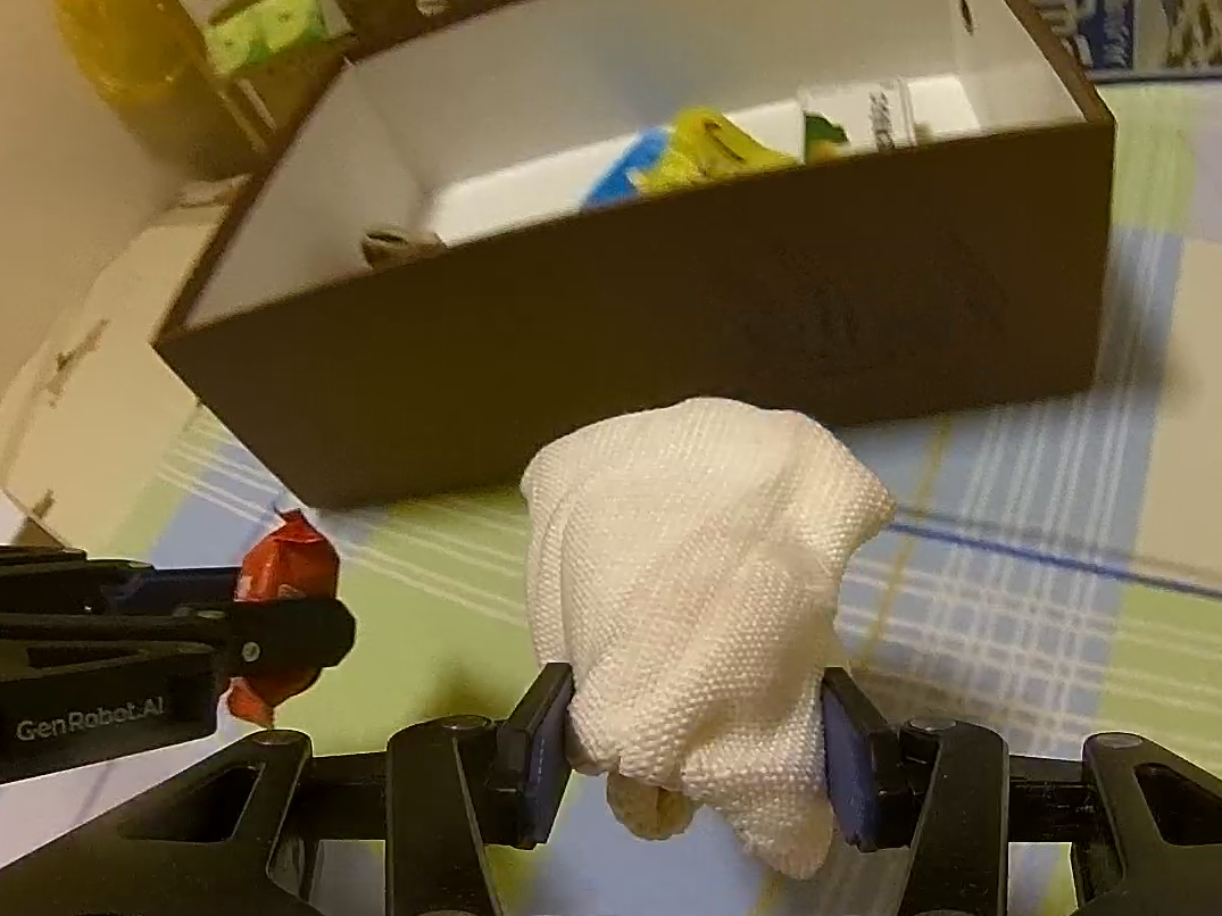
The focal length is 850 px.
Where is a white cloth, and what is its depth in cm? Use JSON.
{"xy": [699, 530], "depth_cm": 13.4}
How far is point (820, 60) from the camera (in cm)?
43.0
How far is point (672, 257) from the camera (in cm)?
24.7
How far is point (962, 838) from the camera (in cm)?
7.1
